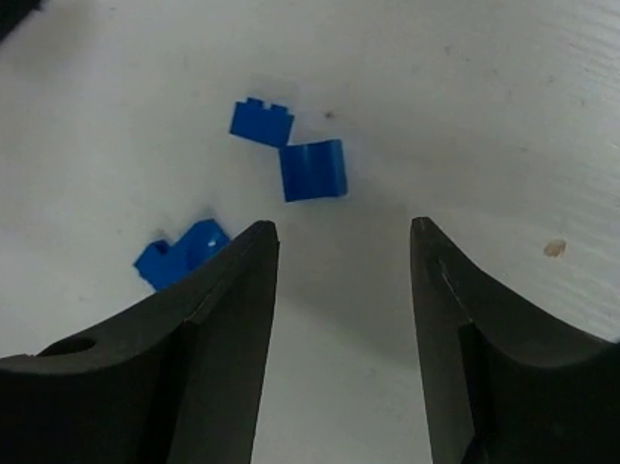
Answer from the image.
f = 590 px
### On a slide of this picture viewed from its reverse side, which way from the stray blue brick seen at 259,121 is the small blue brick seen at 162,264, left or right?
right

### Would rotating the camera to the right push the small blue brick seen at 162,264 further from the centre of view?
yes

